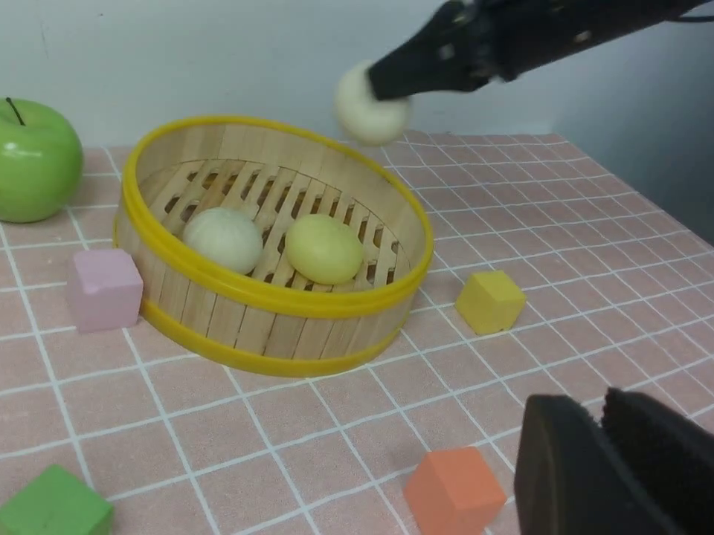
Input: what is distance of the spot at (358, 197) to the camera
Output: 56.9 cm
Input: what is distance of the spot at (672, 498) to the camera
Output: 9.3 cm
Input: what is distance of the spot at (133, 212) to the camera
Output: 40.7 cm
